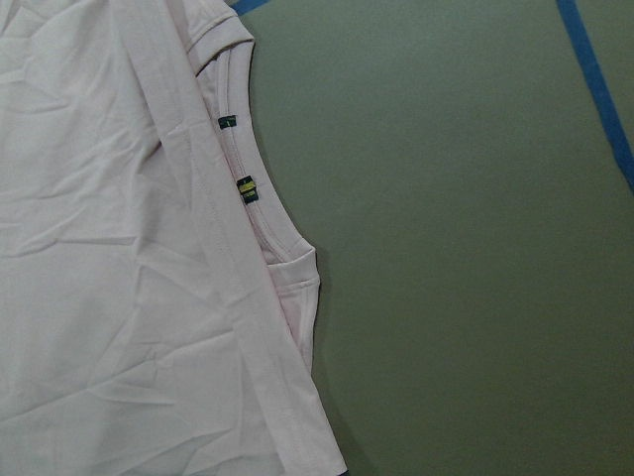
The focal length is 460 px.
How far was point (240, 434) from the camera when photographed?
0.334 m

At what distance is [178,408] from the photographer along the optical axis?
1.125 ft

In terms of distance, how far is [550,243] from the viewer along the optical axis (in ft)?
0.937

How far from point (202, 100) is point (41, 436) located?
0.298 meters

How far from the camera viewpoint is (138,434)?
35.1cm

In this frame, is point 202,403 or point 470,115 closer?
point 470,115

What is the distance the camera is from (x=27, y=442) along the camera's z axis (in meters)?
0.372

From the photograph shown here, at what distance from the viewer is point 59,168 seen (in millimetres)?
354

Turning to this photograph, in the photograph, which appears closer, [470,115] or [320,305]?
[470,115]

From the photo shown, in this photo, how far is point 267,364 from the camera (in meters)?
0.326

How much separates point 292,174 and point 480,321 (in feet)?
0.522

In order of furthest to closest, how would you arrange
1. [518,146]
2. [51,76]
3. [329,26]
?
1. [51,76]
2. [329,26]
3. [518,146]

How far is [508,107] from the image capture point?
287 millimetres

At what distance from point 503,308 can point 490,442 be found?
8.8 centimetres

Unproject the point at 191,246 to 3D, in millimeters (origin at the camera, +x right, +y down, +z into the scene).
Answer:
(-92, 7, 335)

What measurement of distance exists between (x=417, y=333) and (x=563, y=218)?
0.116m

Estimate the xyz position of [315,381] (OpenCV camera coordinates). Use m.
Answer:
(-0.002, 0.102, 0.322)

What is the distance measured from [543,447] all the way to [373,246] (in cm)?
16.7

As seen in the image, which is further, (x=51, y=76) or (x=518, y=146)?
(x=51, y=76)

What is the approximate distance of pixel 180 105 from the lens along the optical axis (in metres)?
0.326

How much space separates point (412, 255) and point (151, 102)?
0.707 ft

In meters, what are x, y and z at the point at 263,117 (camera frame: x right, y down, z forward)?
(-0.039, -0.083, 0.322)

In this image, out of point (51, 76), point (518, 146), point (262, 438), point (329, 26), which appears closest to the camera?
point (518, 146)
